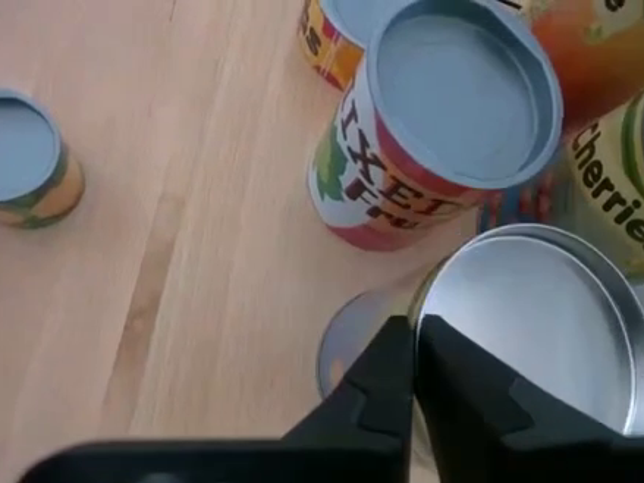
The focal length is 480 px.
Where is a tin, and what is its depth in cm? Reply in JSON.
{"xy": [446, 125], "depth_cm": 13.7}
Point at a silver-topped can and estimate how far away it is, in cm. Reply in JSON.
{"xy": [528, 291], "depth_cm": 13.4}
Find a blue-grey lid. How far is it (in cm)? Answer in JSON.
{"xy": [462, 81], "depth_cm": 14.4}
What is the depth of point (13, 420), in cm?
27.6
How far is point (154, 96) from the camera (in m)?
0.338
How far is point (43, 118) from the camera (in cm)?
26.3
